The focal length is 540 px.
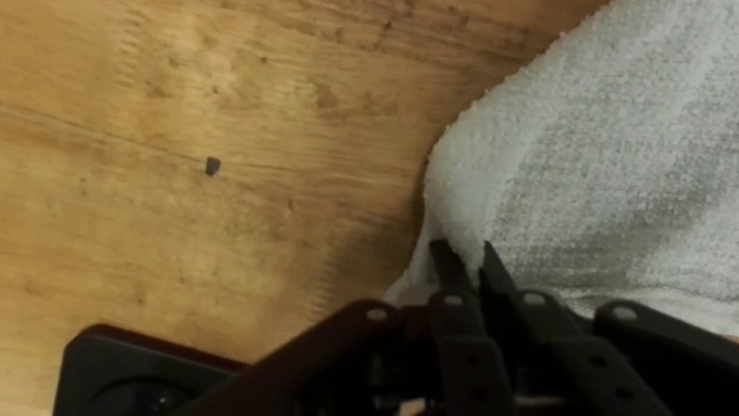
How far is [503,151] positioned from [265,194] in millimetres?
77

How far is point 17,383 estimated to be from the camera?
201mm

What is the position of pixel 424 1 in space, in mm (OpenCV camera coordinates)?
(16, -62, 163)

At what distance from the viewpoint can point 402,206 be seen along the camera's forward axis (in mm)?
181

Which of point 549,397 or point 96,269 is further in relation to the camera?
point 96,269

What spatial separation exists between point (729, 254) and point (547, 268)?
5.9cm

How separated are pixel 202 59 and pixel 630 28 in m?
0.127

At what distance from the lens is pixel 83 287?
190mm

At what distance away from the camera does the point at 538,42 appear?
0.166 m

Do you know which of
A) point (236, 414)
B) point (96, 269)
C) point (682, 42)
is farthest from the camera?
point (96, 269)

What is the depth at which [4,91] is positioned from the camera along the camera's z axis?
0.564ft

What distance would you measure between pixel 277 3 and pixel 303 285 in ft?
0.303

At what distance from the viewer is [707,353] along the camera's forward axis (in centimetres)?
10.7

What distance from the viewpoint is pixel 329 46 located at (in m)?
0.167

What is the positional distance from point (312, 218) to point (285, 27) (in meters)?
0.061

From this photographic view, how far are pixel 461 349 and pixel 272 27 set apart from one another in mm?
114

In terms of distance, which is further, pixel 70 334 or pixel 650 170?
pixel 70 334

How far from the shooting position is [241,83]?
0.559 feet

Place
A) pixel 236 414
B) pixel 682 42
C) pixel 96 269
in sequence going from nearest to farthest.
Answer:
pixel 236 414 < pixel 682 42 < pixel 96 269

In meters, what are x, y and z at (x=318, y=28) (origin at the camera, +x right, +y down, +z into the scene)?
(-0.015, -0.055, 0.166)

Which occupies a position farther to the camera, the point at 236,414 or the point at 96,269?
the point at 96,269

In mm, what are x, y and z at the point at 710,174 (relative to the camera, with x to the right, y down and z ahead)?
(107, -10, 172)

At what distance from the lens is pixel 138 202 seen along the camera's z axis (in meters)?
0.181
